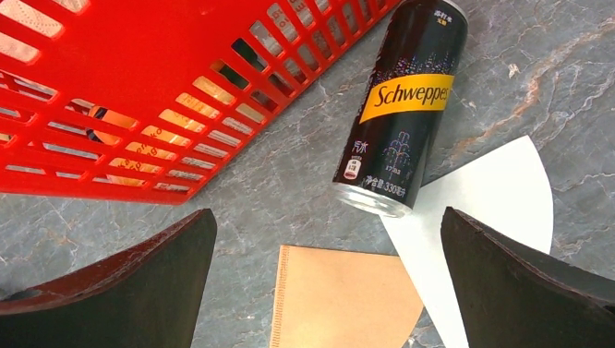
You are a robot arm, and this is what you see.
The picture puts the spot at pixel (x=168, y=53) at a depth of 8.6 inches.
Checking the spot at pixel (x=151, y=281) against the red basket near (x=81, y=69), the farther from the camera turns out to be the red basket near (x=81, y=69).
Between the brown filter near (x=340, y=315) and the spot at pixel (x=18, y=282), the one closer to the camera is the brown filter near (x=340, y=315).
The spot at pixel (x=351, y=268) sits 11.4 inches from the camera.
